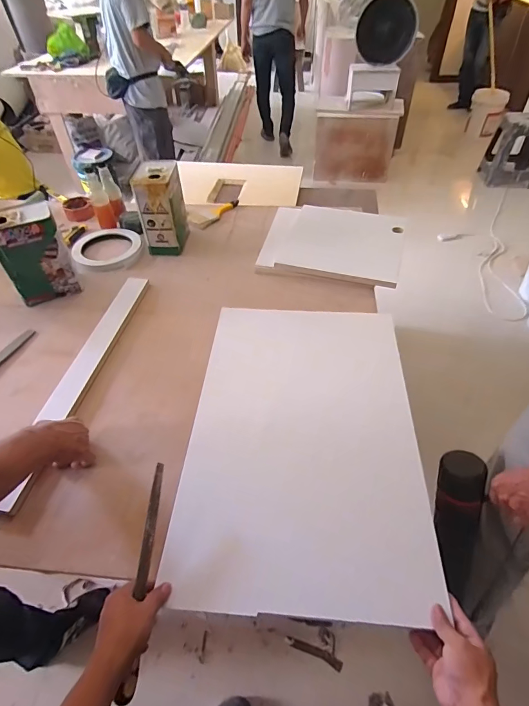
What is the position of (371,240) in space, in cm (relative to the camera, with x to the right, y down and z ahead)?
(32.3, -33.9, 116.8)

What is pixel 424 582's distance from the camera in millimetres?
588

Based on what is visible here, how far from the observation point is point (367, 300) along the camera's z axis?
1051 millimetres

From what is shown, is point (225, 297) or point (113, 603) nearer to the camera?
point (113, 603)

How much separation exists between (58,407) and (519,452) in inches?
36.17

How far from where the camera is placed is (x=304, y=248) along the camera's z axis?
1152 millimetres

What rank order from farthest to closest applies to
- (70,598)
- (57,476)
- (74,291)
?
(70,598), (74,291), (57,476)

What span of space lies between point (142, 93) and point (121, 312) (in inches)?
76.92

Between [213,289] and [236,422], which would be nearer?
[236,422]

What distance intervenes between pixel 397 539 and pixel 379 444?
16.2 centimetres

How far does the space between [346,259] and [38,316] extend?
2.835ft

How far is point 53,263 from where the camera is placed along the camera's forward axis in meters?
1.002

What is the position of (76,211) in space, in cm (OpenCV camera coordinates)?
(-63.8, -48.1, 131.8)

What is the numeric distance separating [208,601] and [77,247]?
106.1cm

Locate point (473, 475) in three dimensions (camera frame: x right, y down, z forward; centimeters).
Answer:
(40.2, 23.5, 74.4)

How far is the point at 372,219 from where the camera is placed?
123.0 cm

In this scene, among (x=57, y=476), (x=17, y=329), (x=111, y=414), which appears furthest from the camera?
(x=17, y=329)

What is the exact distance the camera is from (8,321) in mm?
1009

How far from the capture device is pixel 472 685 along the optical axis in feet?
1.485

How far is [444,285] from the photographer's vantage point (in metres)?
2.405

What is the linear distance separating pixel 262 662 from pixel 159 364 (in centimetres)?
96.4

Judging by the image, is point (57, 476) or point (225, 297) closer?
point (57, 476)

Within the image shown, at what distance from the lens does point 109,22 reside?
6.839 ft
